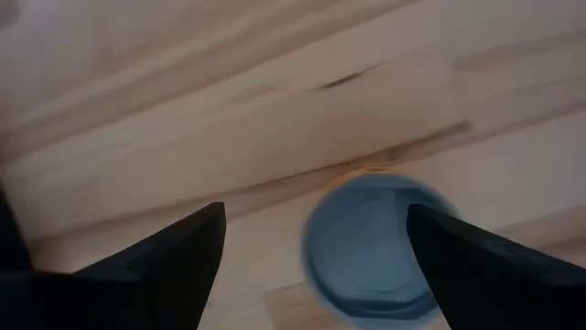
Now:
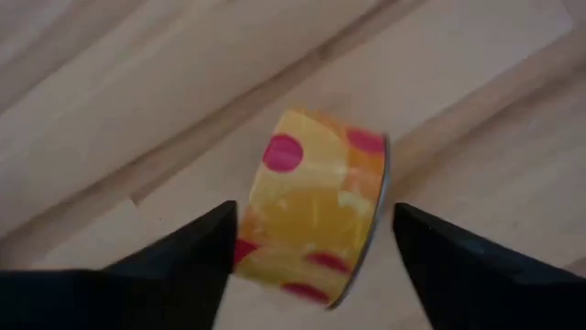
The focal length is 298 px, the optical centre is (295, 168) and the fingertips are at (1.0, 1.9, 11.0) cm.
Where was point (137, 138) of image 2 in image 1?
[211, 182]
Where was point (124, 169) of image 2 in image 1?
[192, 202]
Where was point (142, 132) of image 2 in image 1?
[217, 177]
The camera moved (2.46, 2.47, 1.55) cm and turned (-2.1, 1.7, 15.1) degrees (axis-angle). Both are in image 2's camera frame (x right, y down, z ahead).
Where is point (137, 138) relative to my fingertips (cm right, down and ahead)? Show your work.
In image 1: (211, 182)
Lens distortion: small
Without the rotation = (211, 182) rotated by (2.1, -1.7, -15.1) degrees = (207, 194)
Shift in x = 207 - 137 = 70 px
Pixels from centre = 207 - 295 = -88 px
Depth = (focal length × move right - pixels from centre × move ahead) / shift = (298 × 2.46 - (-88) × 1.55) / 70 = (733.08 - (-136.4)) / 70 = 869.48 / 70 = 12.4 cm
Right of the camera = (x - centre x) × depth / focal length = (137 - 295) × 12.4 / 298 = -6.6 cm
Down from the camera = (y - centre y) × depth / focal length = (138 - 168) × 12.4 / 298 = -1.2 cm
From the fingertips = (right, down, depth) - fingertips = (-6.6, -1.2, 12.4) - (1.0, 1.9, 11.0) = (-7.6, -3.1, 1.4) cm
Between the fingers? no
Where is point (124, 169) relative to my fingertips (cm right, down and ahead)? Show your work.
In image 1: (192, 202)
Lens distortion: small
Without the rotation = (192, 202) rotated by (2.1, -1.7, -15.1) degrees = (194, 218)
Shift in x = 194 - 124 = 70 px
Pixels from centre = 194 - 295 = -101 px
Depth = (focal length × move right - pixels from centre × move ahead) / shift = (298 × 2.46 - (-101) × 1.55) / 70 = (733.08 - (-156.55)) / 70 = 889.63 / 70 = 12.7 cm
Right of the camera = (x - centre x) × depth / focal length = (124 - 295) × 12.7 / 298 = -7.3 cm
Down from the camera = (y - centre y) × depth / focal length = (169 - 168) × 12.7 / 298 = 0.0 cm
From the fingertips = (right, down, depth) - fingertips = (-7.3, 0.0, 12.7) - (1.0, 1.9, 11.0) = (-8.3, -1.9, 1.7) cm
Between the fingers? no
